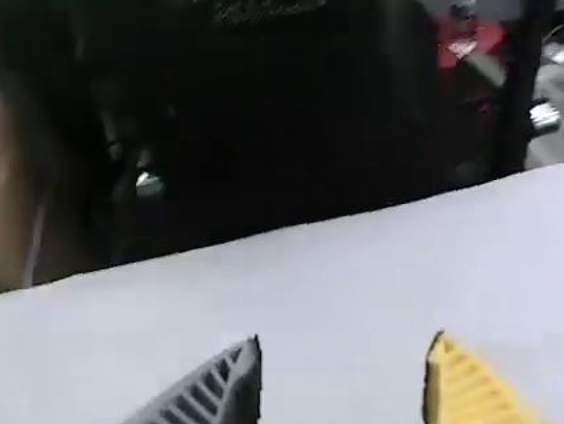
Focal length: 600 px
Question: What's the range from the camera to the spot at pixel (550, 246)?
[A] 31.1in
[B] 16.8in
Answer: B

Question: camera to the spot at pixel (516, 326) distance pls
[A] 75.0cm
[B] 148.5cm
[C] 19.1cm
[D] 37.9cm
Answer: D

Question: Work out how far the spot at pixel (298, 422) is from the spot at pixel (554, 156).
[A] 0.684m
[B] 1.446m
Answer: B

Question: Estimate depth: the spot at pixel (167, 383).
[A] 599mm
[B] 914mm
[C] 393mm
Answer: C

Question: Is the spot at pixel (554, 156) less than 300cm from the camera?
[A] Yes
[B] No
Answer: A

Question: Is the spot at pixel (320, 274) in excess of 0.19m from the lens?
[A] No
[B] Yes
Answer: B

